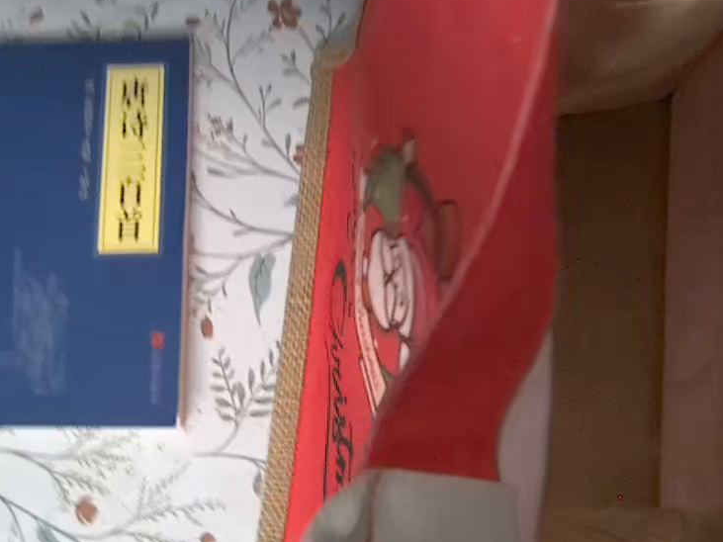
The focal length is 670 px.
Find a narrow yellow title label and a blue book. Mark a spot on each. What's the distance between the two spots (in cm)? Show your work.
Narrow yellow title label: pixel (132, 108), depth ≈ 34.2 cm
Blue book: pixel (58, 243), depth ≈ 32.8 cm
Offset in the image plane ≈ 7.3 cm
Depth offset = 34.2 - 32.8 = 1.4 cm
Distance = sqrt(offset in the image plane^2 + depth offset^2) = sqrt(7.3^2 + 1.4^2) = 7.4 cm
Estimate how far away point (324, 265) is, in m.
0.31
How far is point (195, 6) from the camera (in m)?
0.36
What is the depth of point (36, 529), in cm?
31.0
